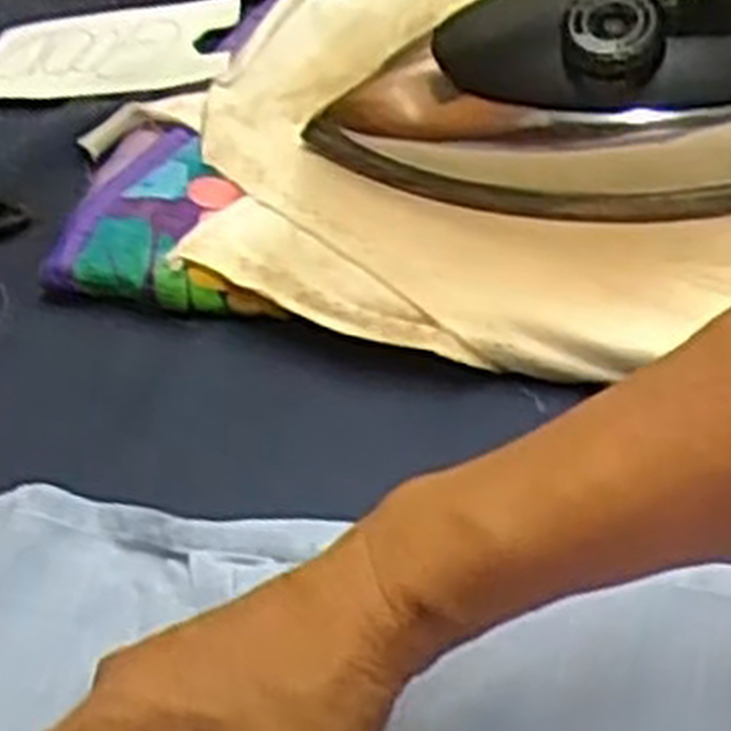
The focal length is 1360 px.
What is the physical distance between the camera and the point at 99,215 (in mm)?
559

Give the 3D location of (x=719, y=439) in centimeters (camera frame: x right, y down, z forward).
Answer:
(8.4, 1.7, 32.1)

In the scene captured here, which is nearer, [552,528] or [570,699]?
[552,528]

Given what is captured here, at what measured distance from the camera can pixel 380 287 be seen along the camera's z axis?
20.17 inches

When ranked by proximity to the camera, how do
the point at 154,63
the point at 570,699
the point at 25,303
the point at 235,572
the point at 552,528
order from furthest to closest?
the point at 154,63, the point at 25,303, the point at 235,572, the point at 570,699, the point at 552,528

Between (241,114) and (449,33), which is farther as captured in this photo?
(241,114)

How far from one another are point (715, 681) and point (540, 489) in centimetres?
11.7

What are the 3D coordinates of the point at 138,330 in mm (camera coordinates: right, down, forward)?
(-90, -14, 542)

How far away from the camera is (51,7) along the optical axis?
69.5cm

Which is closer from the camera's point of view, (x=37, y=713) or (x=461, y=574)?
(x=461, y=574)

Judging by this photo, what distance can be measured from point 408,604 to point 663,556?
65 millimetres

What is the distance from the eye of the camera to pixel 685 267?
50.9 cm

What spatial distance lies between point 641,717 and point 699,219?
209mm

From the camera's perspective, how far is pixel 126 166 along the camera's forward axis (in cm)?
59.1

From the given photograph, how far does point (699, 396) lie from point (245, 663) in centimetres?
12.9

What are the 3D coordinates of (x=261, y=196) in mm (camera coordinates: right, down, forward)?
(-43, -69, 562)

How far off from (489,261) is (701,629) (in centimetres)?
17.1

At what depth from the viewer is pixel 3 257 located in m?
0.571

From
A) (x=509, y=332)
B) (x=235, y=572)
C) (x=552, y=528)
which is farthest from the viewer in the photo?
(x=509, y=332)

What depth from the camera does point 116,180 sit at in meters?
0.583

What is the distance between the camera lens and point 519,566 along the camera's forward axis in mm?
334

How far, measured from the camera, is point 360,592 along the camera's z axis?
0.339m

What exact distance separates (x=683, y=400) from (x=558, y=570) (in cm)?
5.2
